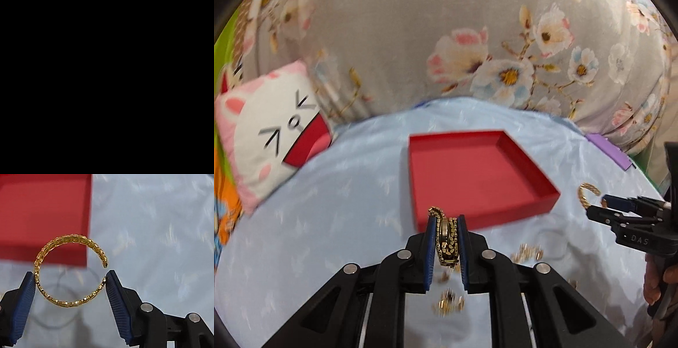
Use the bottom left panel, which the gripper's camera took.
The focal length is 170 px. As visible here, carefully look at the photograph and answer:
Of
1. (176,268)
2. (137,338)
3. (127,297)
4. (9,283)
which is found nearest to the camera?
(137,338)

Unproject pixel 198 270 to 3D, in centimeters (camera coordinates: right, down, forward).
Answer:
(15.3, 2.2, 25.1)

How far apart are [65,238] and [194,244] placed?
0.249 m

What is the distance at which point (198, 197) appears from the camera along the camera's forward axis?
0.353 meters

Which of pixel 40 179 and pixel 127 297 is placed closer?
pixel 127 297

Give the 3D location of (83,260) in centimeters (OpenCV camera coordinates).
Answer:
(-3.0, -0.1, 22.0)

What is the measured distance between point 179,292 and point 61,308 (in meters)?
0.165

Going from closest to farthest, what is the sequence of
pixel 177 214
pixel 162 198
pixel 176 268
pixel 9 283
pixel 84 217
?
pixel 9 283, pixel 176 268, pixel 84 217, pixel 177 214, pixel 162 198

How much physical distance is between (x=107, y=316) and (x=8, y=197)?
0.330m

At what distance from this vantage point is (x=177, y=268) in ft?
0.821

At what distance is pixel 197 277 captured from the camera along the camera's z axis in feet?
0.801

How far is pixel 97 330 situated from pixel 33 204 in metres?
0.271

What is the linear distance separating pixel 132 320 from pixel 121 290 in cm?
2.4

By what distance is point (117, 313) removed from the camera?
0.323 ft

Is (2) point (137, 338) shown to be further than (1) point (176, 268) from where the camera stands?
No

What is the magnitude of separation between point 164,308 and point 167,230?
0.143 meters

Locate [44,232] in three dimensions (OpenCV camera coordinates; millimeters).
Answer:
(-105, -47, 269)

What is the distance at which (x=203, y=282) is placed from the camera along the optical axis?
9.44 inches

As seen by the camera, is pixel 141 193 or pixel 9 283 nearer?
pixel 9 283

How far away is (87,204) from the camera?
31.4cm

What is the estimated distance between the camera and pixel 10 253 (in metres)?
0.210

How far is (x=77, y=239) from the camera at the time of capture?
13.4cm

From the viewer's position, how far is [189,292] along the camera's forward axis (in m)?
0.230
